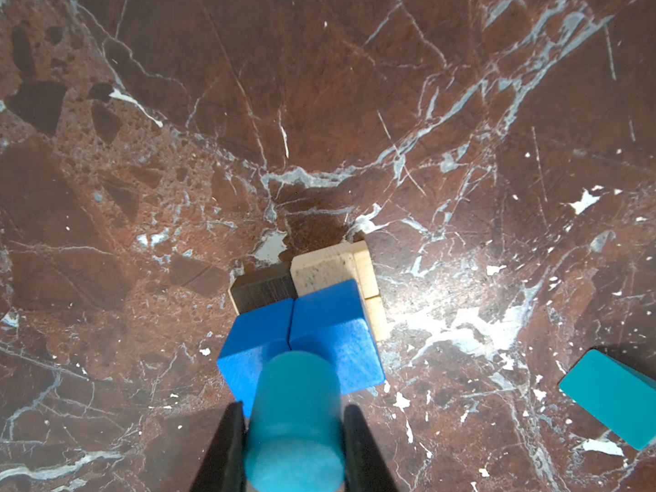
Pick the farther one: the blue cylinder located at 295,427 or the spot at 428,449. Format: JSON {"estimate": "spot at 428,449"}
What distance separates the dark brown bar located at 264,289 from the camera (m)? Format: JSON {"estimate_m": 0.141}
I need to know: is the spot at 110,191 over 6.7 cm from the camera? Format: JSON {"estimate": true}
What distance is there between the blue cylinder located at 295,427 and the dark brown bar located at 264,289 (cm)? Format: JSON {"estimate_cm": 6.9}
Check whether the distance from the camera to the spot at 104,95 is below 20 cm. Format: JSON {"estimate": true}
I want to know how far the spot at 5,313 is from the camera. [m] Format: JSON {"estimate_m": 0.176}
